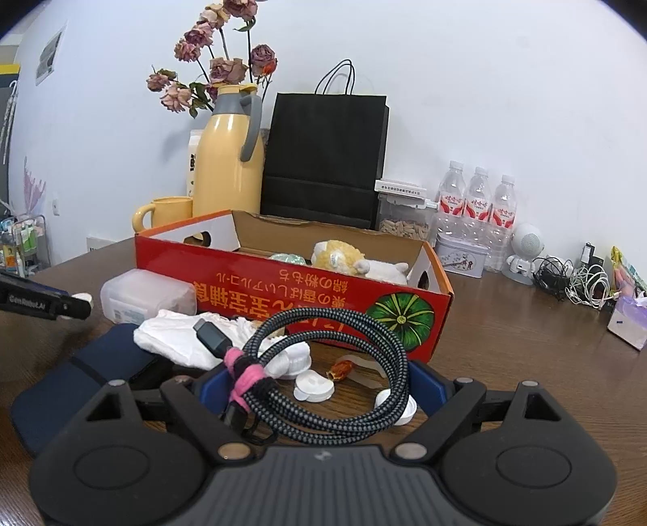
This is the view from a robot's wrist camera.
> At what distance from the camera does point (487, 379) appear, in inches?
9.7
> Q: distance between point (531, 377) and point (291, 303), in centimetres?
25.8
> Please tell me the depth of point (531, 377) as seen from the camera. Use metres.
0.252
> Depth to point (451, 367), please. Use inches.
10.3
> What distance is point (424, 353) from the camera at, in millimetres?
254
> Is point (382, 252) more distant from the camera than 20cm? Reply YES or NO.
YES
